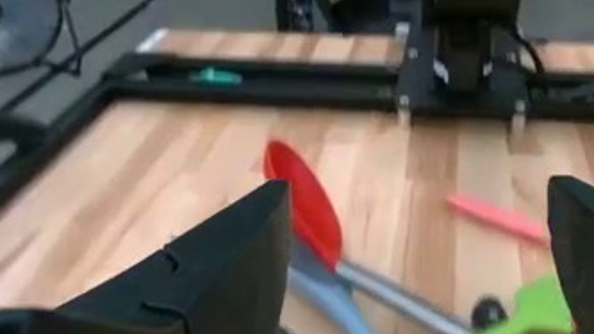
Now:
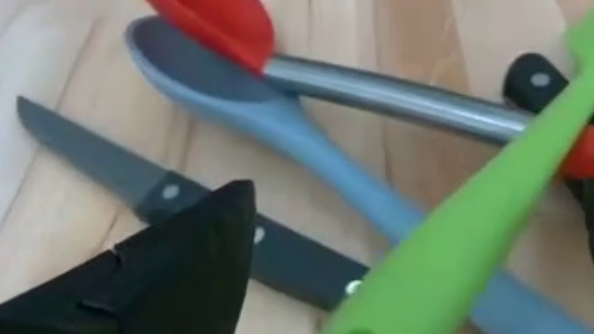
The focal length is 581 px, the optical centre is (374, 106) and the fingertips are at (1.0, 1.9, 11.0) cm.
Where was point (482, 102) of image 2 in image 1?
[457, 321]
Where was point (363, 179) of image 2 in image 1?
out of view
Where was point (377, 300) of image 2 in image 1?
out of view
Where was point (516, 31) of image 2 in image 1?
[491, 279]
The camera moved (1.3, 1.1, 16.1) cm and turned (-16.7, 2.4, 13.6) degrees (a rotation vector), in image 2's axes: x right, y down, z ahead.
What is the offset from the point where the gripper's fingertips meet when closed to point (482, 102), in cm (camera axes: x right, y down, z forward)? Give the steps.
Match in image 1: (457, 321)
Lens distortion: small
With the camera's turn undone = (457, 321) rotated by (16.7, -2.4, -13.6) degrees = (454, 123)
Parallax in x = 454 − 482 = -28 px
Pixels from centre = 454 − 374 = 80 px
Depth = (focal length × move right − pixels from centre × move ahead) / parallax = (581 × 1.3 − 80 × 16.1) / (-28) = (755.3 − 1288) / (-28) = -532.7 / (-28) = 19.0 cm
Right of the camera = (x − centre x) × depth / focal length = (482 − 374) × 19.0 / 581 = 3.5 cm
Down from the camera = (y − centre y) × depth / focal length = (102 − 106) × 19.0 / 581 = -0.1 cm
Offset = (right, down, depth) − fingertips = (3.5, -0.1, 19.0) − (1.0, 1.9, 11.0) = (2.5, -2.0, 8.0) cm
Between the fingers? no
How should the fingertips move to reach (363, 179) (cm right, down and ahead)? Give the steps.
Match in image 1: out of view, so can't triangulate
Depth by eye ≈ 18.4 cm
Right of the camera = (x − centre x) × depth / focal length = (363 − 374) × 18.4 / 581 = -0.3 cm
Down from the camera = (y − centre y) × depth / focal length = (179 − 106) × 18.4 / 581 = 2.3 cm
Offset = (right, down, depth) − fingertips = (-0.3, 2.3, 18.4) − (1.0, 1.9, 11.0) = (-1.3, 0.4, 7.4) cm
Between the fingers? no
